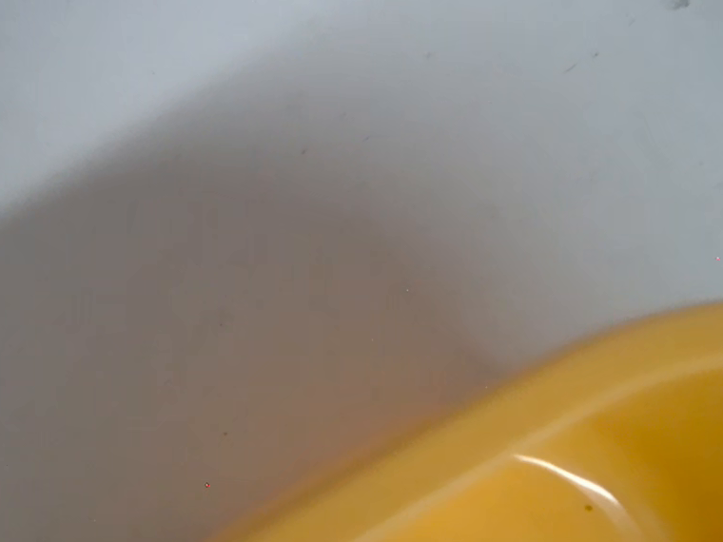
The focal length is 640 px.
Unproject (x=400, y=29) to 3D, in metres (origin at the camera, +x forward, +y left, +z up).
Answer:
(0.137, -0.006, 0.044)

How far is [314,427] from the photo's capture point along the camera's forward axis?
12.1 centimetres

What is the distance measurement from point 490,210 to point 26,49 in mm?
95

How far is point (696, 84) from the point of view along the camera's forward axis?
0.495 feet

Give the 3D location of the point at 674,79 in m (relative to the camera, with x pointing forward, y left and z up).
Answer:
(0.150, -0.059, 0.035)

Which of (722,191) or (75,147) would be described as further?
(722,191)

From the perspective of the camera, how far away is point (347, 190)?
0.423 ft

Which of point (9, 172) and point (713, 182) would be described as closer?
point (9, 172)

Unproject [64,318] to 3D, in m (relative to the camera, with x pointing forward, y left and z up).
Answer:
(0.111, 0.056, -0.008)

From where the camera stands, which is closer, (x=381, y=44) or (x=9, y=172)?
(x=9, y=172)

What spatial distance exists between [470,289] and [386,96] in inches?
1.53

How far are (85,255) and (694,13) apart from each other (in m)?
0.130

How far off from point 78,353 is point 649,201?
0.114 m

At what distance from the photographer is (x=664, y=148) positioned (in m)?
0.147

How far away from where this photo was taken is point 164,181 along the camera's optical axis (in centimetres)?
12.0

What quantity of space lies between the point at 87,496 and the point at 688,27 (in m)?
0.147

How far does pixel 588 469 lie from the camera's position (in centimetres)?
13.1

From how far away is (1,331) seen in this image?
10.8 centimetres

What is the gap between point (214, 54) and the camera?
127mm

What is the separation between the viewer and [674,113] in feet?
0.487

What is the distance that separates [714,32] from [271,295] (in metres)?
0.103
